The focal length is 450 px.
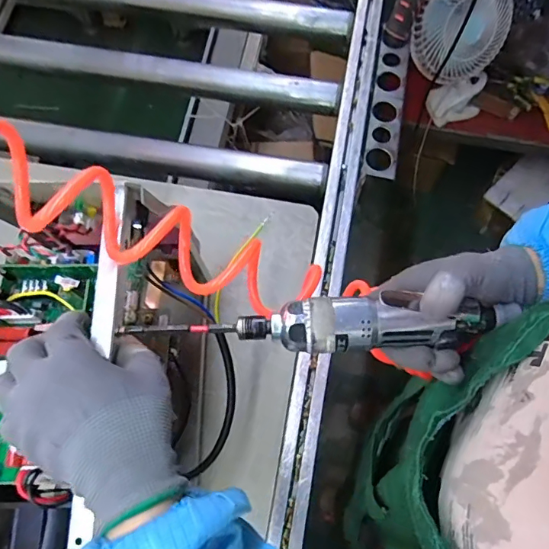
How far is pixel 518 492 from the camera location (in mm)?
204

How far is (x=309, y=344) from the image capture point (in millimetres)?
316

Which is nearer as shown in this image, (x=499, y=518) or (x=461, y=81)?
(x=499, y=518)

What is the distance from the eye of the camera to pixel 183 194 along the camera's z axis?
2.142 feet

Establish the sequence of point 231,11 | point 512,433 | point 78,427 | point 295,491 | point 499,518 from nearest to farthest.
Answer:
1. point 499,518
2. point 512,433
3. point 78,427
4. point 295,491
5. point 231,11

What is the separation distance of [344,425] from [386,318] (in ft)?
3.131

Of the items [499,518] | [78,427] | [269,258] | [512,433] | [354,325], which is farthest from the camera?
[269,258]

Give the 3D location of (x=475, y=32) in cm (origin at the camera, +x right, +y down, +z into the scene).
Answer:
(41.5, -47.9, 94.0)

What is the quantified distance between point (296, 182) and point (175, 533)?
548 mm

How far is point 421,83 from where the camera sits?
1096mm

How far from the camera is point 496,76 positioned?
118.2 centimetres

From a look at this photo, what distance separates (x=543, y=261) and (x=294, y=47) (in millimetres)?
1156

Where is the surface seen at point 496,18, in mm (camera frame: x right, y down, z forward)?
(463, -513, 951)

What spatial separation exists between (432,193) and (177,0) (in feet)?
3.159

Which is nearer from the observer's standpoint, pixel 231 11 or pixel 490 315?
pixel 490 315

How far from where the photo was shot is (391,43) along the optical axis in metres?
0.788

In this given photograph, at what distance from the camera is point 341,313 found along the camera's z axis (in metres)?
0.315

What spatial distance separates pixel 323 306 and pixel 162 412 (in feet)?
0.423

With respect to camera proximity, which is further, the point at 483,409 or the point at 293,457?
the point at 293,457

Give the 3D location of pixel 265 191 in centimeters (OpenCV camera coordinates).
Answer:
(-0.7, -11.9, 71.0)

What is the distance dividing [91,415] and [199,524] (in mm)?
86

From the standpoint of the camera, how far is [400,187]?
58.78 inches

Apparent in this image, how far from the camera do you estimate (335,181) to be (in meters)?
0.652
